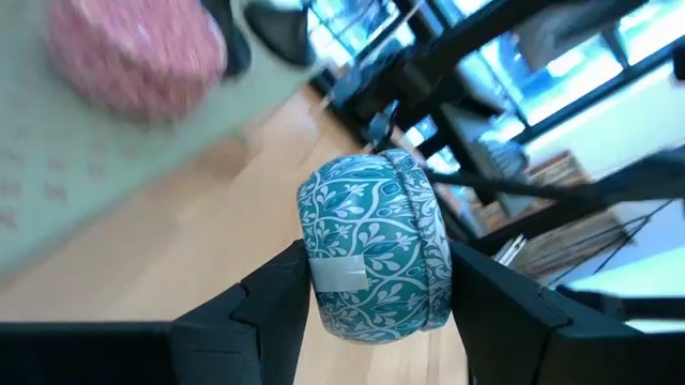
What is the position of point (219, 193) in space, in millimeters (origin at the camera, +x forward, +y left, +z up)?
(339, 123, 3)

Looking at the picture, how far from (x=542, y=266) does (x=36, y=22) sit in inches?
167.77

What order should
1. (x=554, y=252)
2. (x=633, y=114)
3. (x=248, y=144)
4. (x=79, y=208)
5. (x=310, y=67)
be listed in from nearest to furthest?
1. (x=79, y=208)
2. (x=310, y=67)
3. (x=248, y=144)
4. (x=633, y=114)
5. (x=554, y=252)

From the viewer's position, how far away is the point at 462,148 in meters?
0.905

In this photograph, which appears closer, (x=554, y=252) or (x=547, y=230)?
(x=547, y=230)

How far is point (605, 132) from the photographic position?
2.841m

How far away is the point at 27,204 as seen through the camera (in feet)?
0.354

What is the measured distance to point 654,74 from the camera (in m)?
2.631

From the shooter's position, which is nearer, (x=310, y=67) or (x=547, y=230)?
(x=310, y=67)

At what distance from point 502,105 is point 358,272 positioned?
1.290m

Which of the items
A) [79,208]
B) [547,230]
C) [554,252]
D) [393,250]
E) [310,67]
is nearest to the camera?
[393,250]

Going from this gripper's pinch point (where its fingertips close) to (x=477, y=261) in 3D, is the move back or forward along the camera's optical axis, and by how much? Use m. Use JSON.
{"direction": "back", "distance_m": 0.020}

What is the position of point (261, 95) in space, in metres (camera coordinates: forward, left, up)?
(0.229, 0.056, 0.066)

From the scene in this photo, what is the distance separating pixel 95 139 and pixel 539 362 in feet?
0.520

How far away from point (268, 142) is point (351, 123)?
0.688 feet

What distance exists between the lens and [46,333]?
0.035 m

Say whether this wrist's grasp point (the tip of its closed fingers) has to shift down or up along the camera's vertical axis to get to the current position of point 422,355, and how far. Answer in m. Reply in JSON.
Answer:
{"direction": "down", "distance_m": 0.185}

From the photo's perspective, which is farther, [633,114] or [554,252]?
[554,252]

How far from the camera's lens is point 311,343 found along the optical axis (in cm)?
32.9

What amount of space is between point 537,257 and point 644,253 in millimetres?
927

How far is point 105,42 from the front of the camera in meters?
0.115

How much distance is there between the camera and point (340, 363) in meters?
0.343

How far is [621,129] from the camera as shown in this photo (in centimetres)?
278.3

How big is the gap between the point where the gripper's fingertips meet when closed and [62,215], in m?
0.104

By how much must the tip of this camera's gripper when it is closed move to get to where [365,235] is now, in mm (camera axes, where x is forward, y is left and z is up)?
(-20, 5, 9)

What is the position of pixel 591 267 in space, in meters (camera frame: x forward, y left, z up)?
(3.287, -2.353, -0.689)

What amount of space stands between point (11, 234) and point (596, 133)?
11.743 feet
